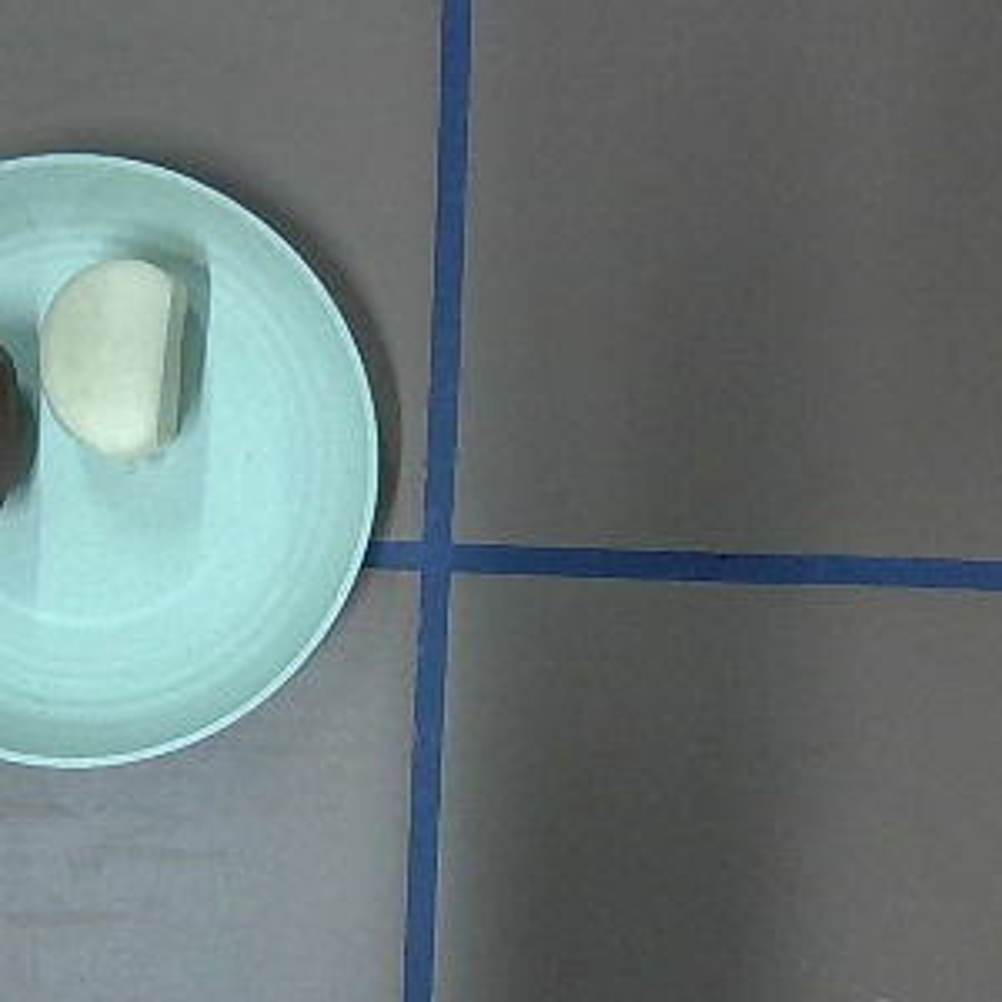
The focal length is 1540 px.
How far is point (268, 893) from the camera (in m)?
0.534
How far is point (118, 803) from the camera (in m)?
0.533
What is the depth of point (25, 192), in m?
0.511
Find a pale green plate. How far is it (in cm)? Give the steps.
Position in the image: (141, 599)
Opposite edges: (73, 158), (73, 766)
Size in pixels = 766 - 158 = 608 px
Real size ~ 19.9 cm
Depth = focal length * real size / size in pixels = 1540 * 19.9 / 608 = 50.4 cm
